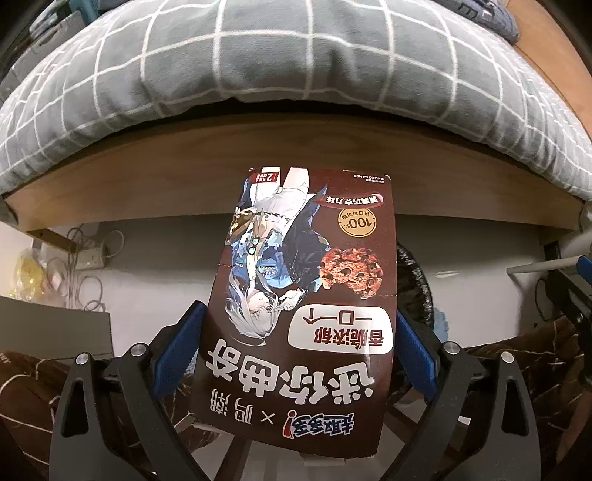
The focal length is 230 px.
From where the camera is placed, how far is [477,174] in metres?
0.198

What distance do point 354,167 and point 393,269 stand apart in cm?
14.4

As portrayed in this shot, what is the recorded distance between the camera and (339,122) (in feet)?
0.531

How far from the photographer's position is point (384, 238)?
10.3cm

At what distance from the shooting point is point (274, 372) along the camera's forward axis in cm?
8.4

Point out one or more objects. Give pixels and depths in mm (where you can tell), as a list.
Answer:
- trash bin [414,289]
- brown cardboard cookie box [307,303]: 96 mm

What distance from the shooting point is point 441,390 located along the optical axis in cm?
4.7

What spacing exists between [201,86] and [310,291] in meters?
0.132

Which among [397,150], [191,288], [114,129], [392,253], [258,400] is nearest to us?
[258,400]

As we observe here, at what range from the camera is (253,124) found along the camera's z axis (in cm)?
16.3

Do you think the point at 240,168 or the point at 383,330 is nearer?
the point at 383,330

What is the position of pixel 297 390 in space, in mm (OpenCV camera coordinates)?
(2, 60, 79)

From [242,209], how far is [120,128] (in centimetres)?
13.3

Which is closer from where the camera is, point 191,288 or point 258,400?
point 258,400

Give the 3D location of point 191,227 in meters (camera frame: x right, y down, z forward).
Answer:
(-0.273, -0.041, 0.566)

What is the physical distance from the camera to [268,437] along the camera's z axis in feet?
0.226

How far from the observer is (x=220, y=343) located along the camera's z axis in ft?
0.303

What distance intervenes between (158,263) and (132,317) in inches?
6.84
